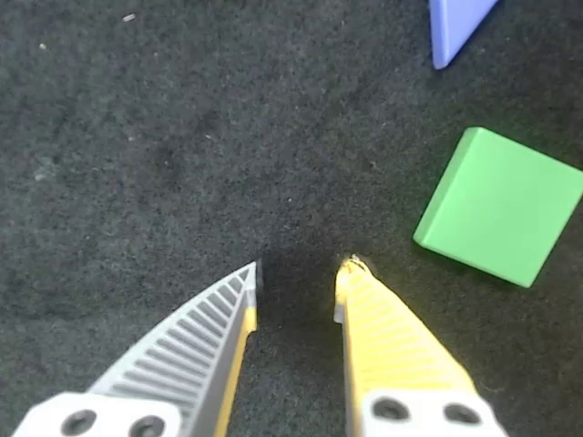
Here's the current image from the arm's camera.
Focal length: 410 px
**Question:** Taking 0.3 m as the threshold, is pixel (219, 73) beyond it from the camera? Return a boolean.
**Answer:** false

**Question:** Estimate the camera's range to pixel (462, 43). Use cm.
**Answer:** approximately 12.4 cm

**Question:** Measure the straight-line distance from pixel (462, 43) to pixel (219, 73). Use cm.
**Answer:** approximately 7.5 cm

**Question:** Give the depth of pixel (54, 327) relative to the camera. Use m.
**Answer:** approximately 0.148 m

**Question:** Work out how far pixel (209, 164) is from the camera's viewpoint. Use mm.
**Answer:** approximately 141 mm

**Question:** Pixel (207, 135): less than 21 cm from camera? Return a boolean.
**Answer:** true

